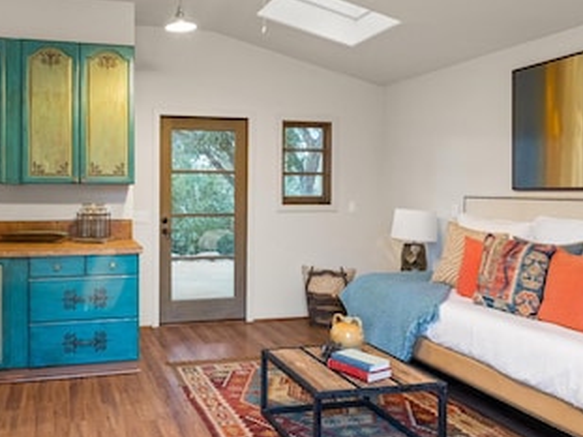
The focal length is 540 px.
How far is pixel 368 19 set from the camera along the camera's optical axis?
15.6 feet

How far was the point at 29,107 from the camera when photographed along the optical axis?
3626mm

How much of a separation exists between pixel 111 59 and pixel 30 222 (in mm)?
1403

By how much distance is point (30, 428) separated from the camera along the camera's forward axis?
8.98 feet

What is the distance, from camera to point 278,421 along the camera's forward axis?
3.06 m

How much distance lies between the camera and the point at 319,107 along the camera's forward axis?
5.61 m

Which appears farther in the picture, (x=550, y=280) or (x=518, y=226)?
(x=518, y=226)

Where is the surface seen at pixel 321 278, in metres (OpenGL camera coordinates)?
(0.25, -0.59, -5.44)

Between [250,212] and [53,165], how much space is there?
2071mm

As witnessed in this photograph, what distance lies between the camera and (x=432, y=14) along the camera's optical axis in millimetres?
4090

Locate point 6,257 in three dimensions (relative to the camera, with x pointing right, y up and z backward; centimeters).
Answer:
(-187, -26, -330)

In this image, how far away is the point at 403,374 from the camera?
2.83m

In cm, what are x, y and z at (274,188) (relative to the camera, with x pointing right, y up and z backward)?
(-20, 29, -541)

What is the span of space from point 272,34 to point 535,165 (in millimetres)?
2422

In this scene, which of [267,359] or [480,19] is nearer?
[267,359]

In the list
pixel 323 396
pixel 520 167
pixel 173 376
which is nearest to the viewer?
pixel 323 396

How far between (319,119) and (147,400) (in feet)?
11.1

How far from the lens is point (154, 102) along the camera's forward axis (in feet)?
16.0

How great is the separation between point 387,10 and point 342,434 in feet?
9.62

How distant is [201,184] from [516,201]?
2.61 metres

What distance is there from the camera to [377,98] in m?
5.89

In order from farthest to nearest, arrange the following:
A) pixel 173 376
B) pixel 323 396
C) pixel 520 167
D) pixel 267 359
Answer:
1. pixel 520 167
2. pixel 173 376
3. pixel 267 359
4. pixel 323 396

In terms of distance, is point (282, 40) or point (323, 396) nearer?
point (323, 396)
